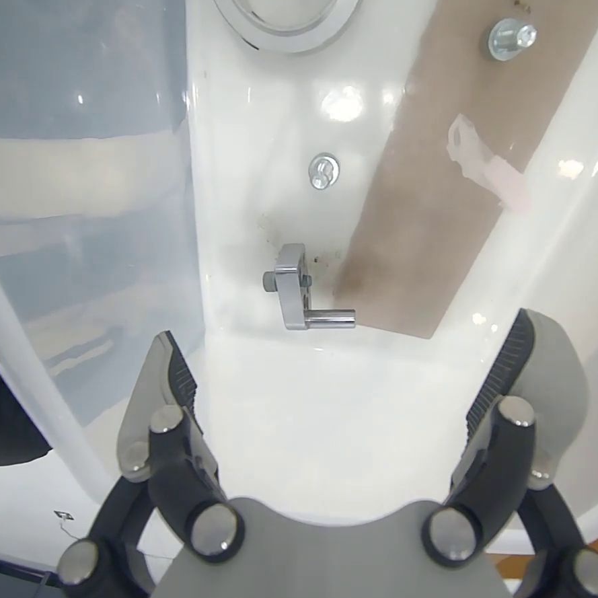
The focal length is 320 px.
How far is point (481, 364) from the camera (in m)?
0.206
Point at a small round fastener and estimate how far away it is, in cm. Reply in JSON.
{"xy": [325, 170], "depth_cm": 13.5}
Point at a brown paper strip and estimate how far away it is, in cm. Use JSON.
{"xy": [426, 215], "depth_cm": 14.7}
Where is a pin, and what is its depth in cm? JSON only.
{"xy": [300, 299], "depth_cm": 14.9}
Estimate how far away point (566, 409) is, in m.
0.080
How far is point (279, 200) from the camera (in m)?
0.144
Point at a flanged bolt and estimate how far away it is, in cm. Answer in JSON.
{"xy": [511, 38], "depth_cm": 9.9}
